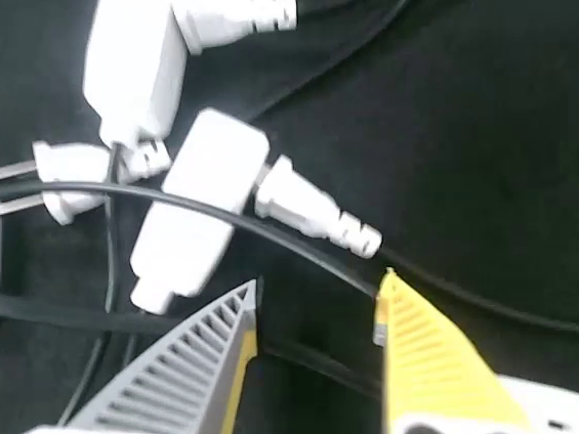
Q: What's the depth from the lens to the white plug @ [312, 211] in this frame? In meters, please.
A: about 0.139 meters
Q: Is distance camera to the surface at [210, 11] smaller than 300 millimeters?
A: yes
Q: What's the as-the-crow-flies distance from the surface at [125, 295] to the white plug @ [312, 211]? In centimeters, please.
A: about 6.6 centimeters
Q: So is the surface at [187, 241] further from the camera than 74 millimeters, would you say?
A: yes
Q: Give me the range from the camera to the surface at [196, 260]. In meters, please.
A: about 0.130 meters
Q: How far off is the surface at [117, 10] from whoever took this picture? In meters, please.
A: about 0.147 meters
